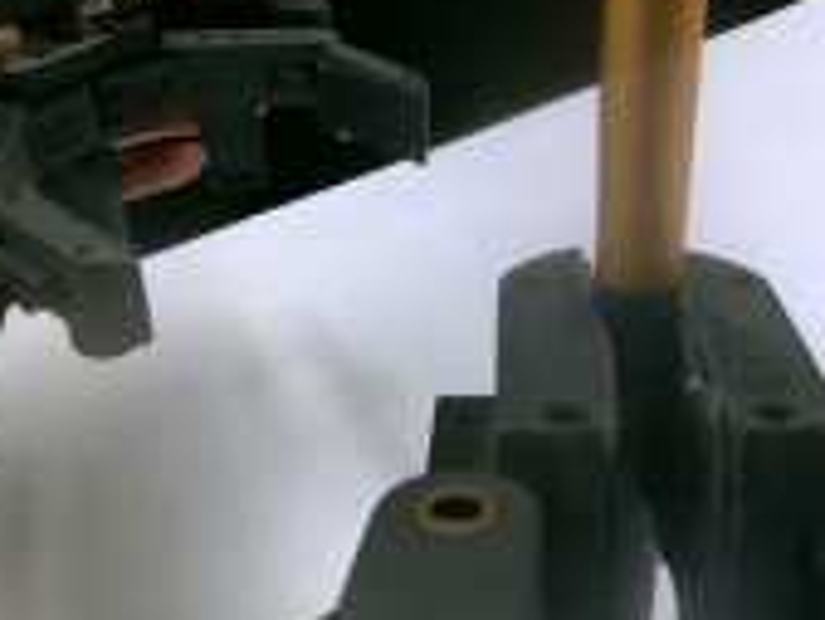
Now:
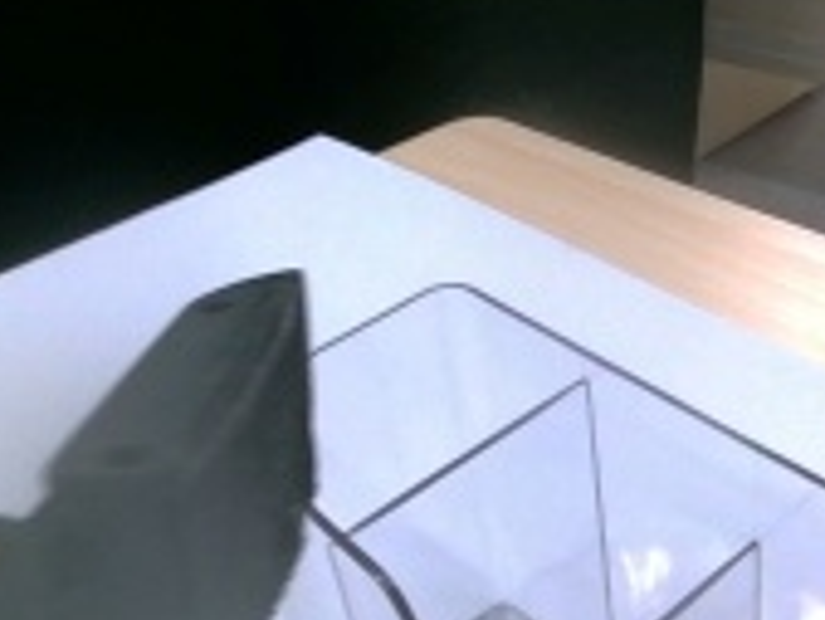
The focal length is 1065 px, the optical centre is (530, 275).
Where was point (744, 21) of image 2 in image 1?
out of view
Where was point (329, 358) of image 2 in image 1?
out of view
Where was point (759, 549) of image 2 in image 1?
out of view
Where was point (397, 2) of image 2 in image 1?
out of view
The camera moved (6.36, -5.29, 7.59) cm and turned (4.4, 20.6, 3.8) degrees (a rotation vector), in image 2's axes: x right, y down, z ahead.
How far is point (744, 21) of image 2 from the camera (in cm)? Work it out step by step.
Match in image 1: out of view, so can't triangulate
Depth by eye ≈ 158.1 cm
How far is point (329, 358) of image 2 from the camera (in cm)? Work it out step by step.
Match in image 1: out of view, so can't triangulate
Depth by eye ≈ 21.3 cm
